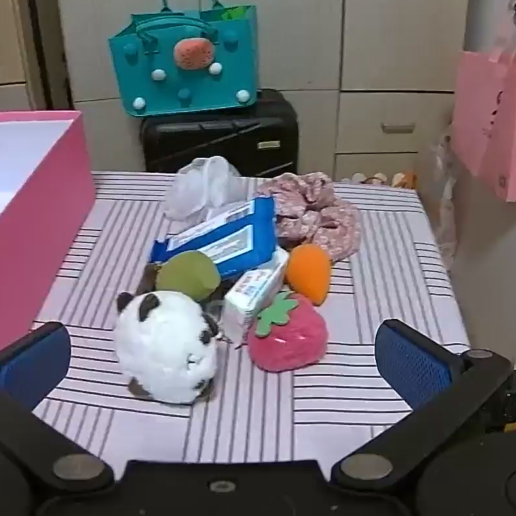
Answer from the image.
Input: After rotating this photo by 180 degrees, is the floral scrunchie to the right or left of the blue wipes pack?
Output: left
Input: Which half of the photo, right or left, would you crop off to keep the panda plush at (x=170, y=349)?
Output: right
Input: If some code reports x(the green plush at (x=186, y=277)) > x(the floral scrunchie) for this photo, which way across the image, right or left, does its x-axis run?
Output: left
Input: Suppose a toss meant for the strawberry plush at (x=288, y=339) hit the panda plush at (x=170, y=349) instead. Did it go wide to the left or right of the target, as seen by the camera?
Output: left
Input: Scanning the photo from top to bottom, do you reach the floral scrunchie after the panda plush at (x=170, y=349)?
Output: no
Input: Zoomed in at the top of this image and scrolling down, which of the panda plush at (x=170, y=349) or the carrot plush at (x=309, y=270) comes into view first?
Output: the carrot plush
